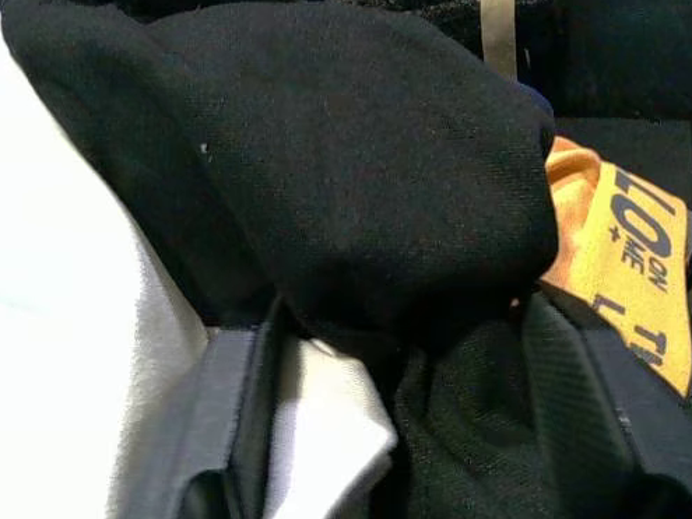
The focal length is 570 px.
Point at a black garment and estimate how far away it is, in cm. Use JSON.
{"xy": [323, 151], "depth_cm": 8.8}
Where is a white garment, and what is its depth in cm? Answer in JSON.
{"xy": [44, 328], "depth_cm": 8.2}
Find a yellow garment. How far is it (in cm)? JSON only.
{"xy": [622, 225], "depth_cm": 15.4}
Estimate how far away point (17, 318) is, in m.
0.08
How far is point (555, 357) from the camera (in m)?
0.09
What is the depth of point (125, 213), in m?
0.10
